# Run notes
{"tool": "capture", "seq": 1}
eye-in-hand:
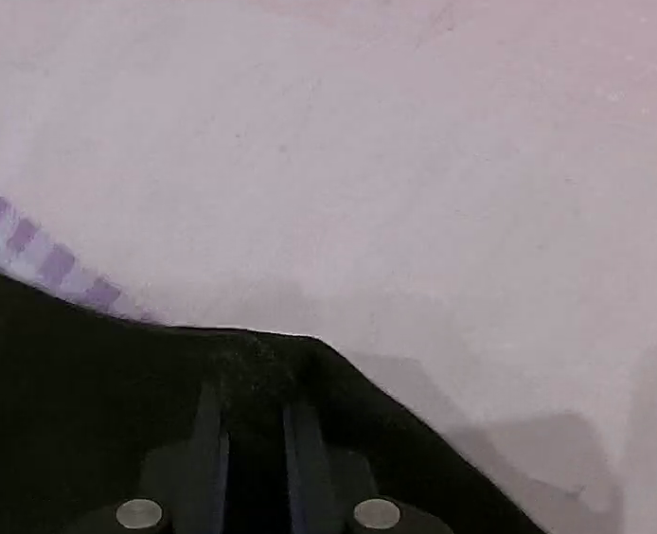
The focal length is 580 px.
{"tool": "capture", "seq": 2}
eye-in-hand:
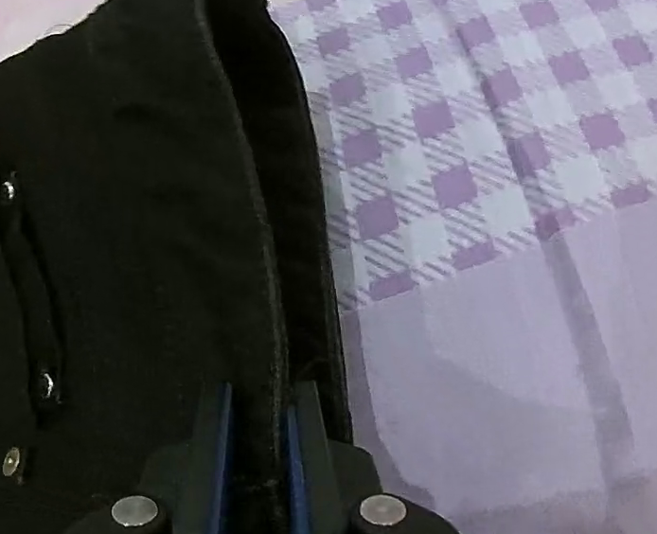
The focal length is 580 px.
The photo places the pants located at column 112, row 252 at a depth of fourteen centimetres.
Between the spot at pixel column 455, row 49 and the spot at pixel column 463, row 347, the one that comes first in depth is the spot at pixel column 463, row 347.
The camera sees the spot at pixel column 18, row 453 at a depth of fifteen centimetres.
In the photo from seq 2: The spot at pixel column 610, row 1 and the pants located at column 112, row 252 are eighteen centimetres apart.
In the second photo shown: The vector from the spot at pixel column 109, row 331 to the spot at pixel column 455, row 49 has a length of fourteen centimetres.
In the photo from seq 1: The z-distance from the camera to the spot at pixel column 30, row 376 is fourteen centimetres.
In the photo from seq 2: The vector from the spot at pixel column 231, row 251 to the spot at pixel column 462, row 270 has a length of six centimetres.
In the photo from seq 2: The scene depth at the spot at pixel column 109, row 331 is fourteen centimetres.
